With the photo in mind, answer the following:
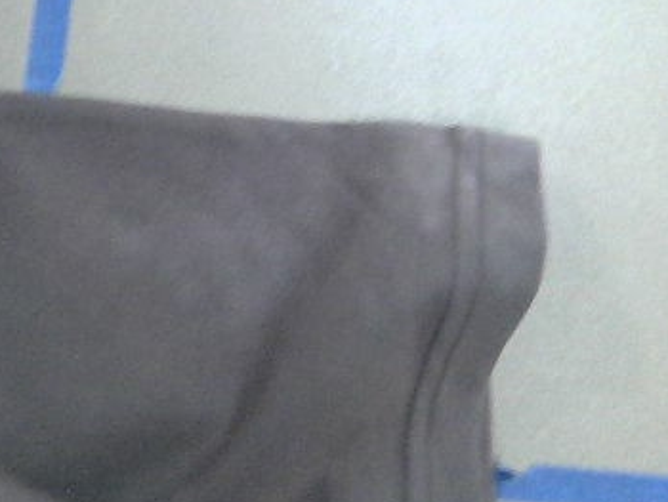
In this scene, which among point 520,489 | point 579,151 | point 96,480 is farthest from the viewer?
point 579,151

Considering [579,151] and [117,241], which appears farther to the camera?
[579,151]

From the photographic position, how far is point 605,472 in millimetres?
240

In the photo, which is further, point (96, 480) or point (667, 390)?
point (667, 390)

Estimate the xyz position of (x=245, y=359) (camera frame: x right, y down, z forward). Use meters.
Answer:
(-0.023, 0.028, 0.226)

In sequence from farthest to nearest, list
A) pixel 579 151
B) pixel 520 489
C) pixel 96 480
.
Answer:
pixel 579 151 → pixel 520 489 → pixel 96 480

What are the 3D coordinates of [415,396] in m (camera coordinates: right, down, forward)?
(0.021, 0.037, 0.232)

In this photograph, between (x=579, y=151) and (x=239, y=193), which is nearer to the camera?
(x=239, y=193)

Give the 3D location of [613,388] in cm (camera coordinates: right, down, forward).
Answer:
(7.3, 3.6, 24.4)

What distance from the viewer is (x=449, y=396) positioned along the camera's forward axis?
23.4 cm

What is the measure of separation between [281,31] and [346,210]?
0.056m

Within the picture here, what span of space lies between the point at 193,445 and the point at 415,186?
3.57 inches

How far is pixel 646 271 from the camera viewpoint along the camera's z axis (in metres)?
0.253

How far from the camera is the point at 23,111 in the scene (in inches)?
9.07

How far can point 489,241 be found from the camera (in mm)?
242

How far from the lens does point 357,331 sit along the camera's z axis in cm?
23.2

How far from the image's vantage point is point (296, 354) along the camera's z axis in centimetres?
22.9

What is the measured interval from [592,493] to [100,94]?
0.168 m

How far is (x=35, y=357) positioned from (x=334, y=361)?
76 millimetres

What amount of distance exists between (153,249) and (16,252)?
35mm

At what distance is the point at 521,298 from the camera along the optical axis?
0.243 m

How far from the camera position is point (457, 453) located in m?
0.231

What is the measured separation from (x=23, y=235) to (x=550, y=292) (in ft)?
0.463
